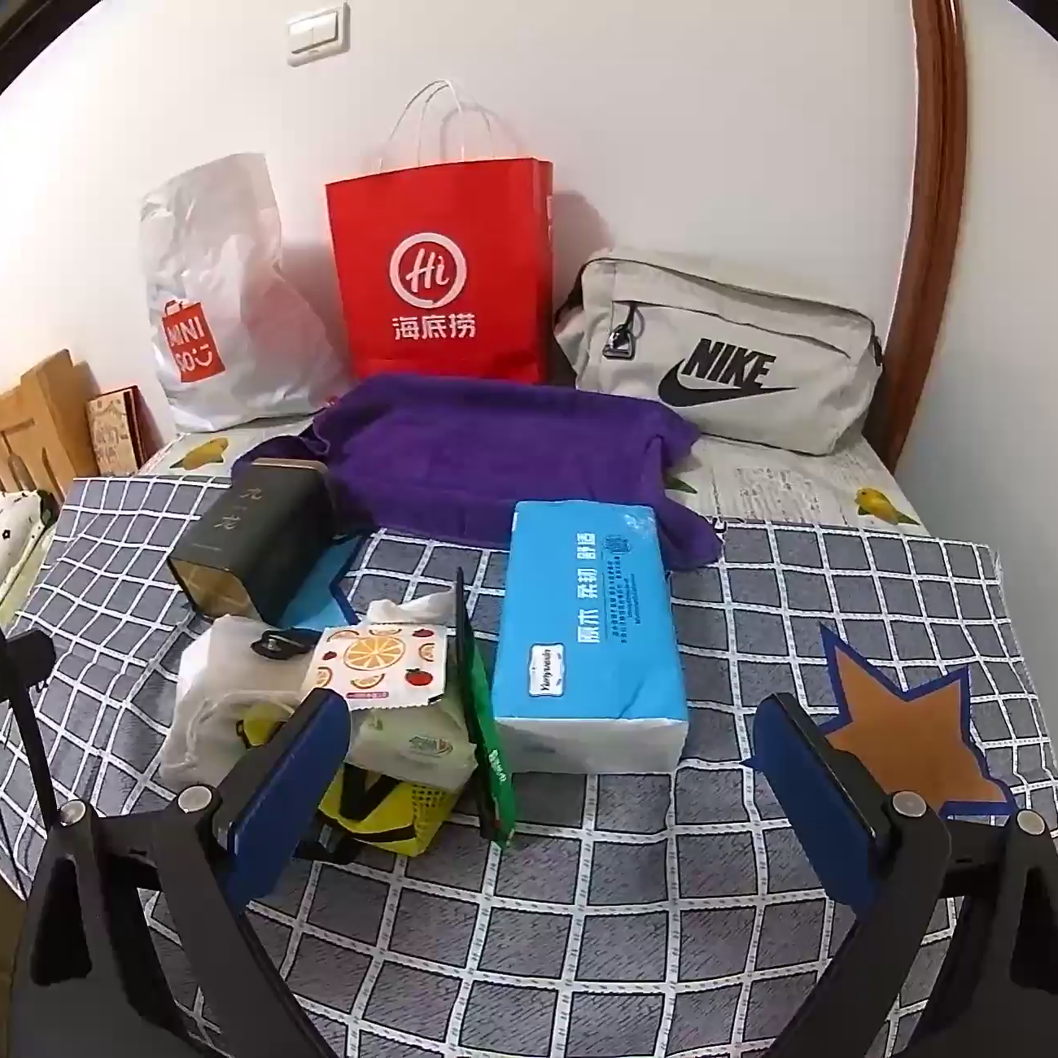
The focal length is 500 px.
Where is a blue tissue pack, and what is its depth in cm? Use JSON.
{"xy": [589, 692], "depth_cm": 21.0}
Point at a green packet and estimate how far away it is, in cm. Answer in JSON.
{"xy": [494, 791], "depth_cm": 19.3}
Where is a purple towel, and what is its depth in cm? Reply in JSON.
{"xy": [430, 456], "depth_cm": 45.4}
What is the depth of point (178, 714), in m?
0.176
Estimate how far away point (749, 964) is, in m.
0.150
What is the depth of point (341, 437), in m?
0.472
